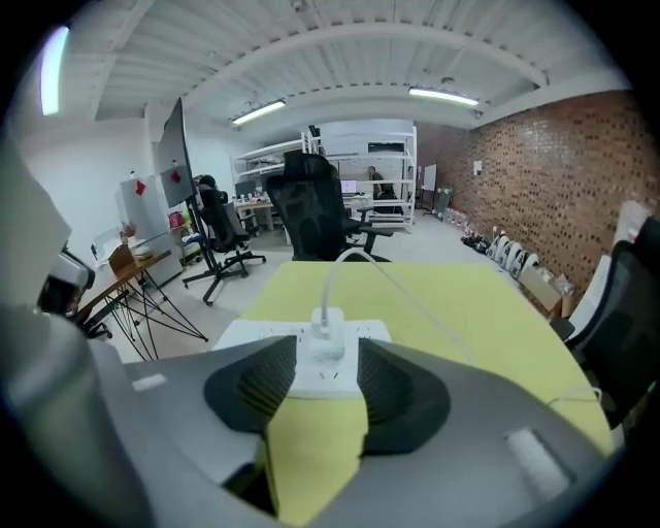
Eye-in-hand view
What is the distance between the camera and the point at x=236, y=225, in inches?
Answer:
about 60.2 inches
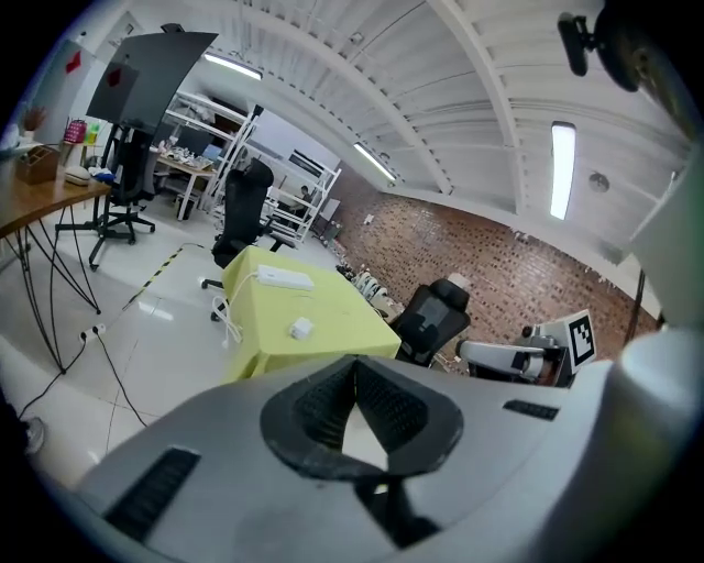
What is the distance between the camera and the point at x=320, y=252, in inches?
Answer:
about 174.9 inches
